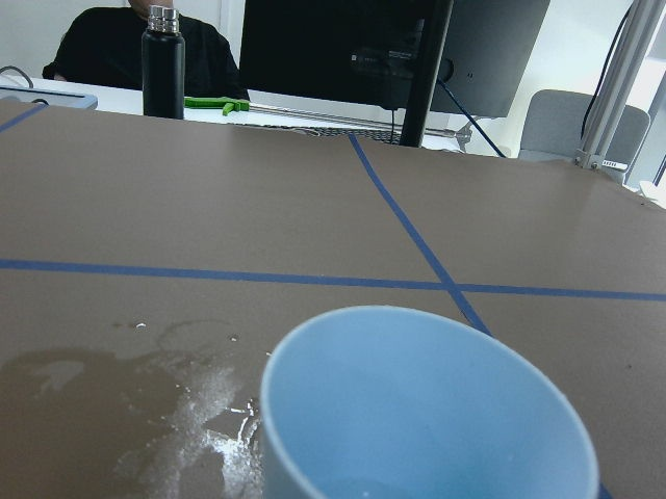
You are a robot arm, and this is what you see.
Q: Find the depth of pixel (429, 54). I need it in m. Format: JSON
A: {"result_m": 0.712}
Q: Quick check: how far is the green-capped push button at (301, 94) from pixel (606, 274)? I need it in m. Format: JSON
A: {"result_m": null}
Q: depth of the black bottle
I need it in m. Format: JSON
A: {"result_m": 0.806}
